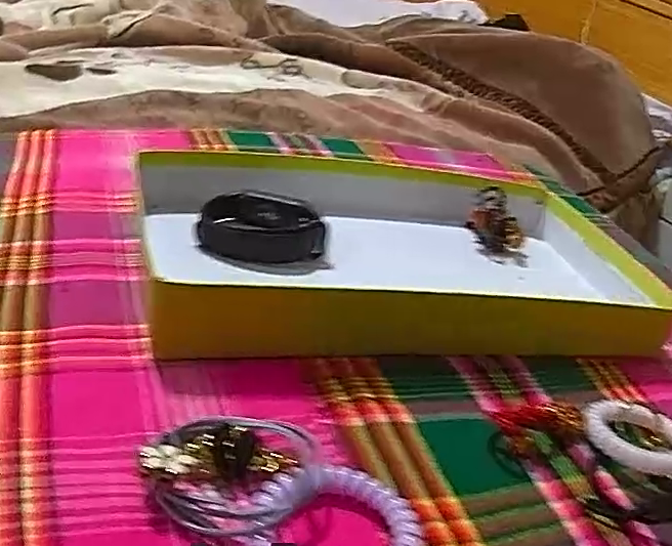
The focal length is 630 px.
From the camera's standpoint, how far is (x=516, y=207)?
0.432m

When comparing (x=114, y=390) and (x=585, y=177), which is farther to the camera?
(x=585, y=177)

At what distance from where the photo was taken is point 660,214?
0.973 meters

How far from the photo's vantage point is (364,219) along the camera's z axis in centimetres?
38.8

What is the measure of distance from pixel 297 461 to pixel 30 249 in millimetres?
182

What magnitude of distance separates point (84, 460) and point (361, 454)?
0.093 m

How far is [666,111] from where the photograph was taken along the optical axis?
1125mm

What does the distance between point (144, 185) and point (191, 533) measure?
225 millimetres

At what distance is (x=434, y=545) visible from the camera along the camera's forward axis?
18.2cm

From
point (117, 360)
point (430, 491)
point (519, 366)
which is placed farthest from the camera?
point (519, 366)

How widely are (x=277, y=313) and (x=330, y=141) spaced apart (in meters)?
0.319

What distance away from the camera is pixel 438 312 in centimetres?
25.9

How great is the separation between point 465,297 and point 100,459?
15.7 cm

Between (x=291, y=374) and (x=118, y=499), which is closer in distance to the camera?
(x=118, y=499)

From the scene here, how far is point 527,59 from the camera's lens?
103.9 cm

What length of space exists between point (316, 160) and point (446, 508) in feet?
0.776

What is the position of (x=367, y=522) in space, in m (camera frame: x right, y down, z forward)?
(0.011, 0.077, 0.184)

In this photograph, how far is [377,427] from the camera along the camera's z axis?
0.736ft

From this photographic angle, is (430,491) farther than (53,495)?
Yes

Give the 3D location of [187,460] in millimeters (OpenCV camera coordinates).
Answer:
(-43, 54, 174)

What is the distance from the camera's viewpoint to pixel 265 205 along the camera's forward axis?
1.113 ft

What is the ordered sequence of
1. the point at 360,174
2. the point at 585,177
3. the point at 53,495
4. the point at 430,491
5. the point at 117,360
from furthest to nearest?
the point at 585,177 → the point at 360,174 → the point at 117,360 → the point at 430,491 → the point at 53,495

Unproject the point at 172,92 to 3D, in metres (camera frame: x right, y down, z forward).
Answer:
(-0.197, -0.234, 0.757)
